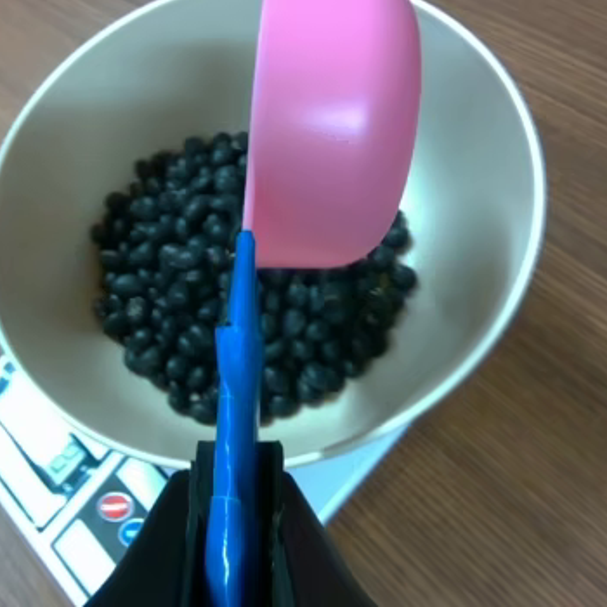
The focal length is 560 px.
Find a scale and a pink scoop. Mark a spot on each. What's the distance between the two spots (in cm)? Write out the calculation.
Scale: pixel (77, 493), depth ~ 22.9 cm
Pink scoop: pixel (339, 58), depth ~ 11.3 cm
Offset in the image plane ~ 15.5 cm
Depth offset = 22.9 - 11.3 = 11.6 cm
Total distance = sqrt(offset in the image plane**2 + depth offset**2) = sqrt(15.5**2 + 11.6**2) = 19.4 cm
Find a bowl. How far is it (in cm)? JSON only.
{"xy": [150, 87], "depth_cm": 21.8}
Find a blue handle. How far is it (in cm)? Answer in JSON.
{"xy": [231, 528], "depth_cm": 7.1}
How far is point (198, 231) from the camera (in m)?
0.21
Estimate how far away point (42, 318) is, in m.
0.19
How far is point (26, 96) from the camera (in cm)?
34.5
